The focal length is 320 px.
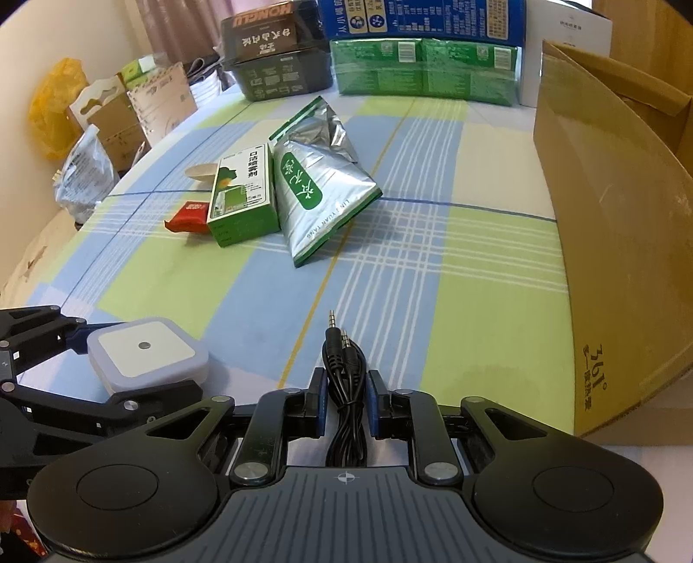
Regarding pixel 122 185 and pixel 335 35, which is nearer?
pixel 335 35

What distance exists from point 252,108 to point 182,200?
253 mm

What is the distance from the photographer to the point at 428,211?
0.248 meters

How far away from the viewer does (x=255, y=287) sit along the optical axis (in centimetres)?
22.7

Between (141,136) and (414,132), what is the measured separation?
3.432 feet

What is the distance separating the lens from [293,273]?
23.0 centimetres

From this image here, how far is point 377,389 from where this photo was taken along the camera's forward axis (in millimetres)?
113

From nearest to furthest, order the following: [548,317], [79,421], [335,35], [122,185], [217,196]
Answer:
[79,421] → [548,317] → [217,196] → [335,35] → [122,185]

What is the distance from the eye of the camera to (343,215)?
0.217 metres

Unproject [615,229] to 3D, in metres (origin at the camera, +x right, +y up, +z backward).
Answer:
(0.132, 0.035, -0.115)

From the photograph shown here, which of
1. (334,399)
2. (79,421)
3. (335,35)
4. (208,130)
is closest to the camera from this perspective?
(79,421)

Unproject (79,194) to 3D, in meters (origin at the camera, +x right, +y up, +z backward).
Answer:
(-0.929, 0.373, -0.810)

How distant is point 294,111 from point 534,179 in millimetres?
342

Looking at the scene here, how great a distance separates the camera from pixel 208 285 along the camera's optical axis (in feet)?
0.776

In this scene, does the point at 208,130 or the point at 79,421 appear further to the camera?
the point at 208,130

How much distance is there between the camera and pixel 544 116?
24.1cm

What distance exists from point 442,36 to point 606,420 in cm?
45.2

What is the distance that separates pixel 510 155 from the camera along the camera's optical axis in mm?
283

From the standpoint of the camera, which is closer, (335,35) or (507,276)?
(507,276)

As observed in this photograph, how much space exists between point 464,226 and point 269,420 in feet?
0.688

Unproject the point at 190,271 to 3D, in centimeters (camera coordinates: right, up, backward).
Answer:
(-12.9, 2.4, -24.9)

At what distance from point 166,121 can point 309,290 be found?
1.215 m

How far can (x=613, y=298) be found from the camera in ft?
0.379
